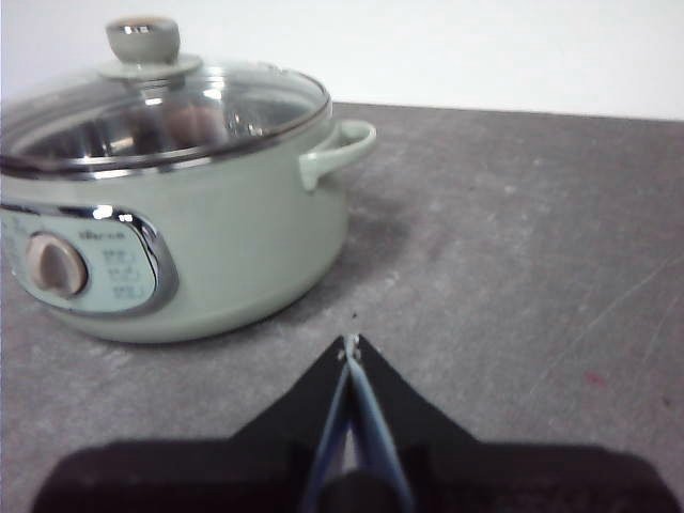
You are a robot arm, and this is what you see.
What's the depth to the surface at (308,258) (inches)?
13.1

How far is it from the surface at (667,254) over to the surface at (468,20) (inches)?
18.6

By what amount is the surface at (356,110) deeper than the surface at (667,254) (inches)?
15.7

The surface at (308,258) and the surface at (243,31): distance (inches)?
27.1

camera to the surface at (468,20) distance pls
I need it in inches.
27.9

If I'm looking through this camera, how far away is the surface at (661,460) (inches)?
9.6

